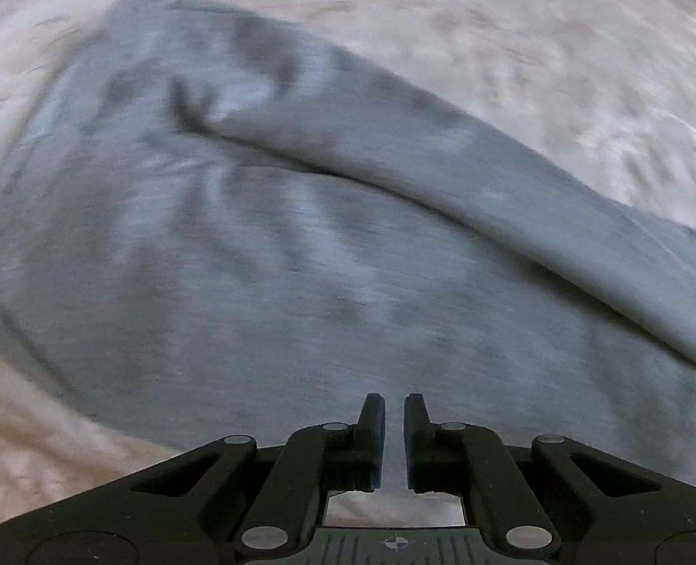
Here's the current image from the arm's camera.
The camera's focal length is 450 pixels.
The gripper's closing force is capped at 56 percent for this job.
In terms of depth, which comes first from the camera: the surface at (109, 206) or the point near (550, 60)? The surface at (109, 206)
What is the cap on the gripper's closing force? The closing force is capped at 56 percent.
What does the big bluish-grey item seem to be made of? It seems to be made of soft woven fabric.
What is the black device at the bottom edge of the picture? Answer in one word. Gripper
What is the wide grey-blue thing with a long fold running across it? A piece of cloth
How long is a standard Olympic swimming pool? 50 metres
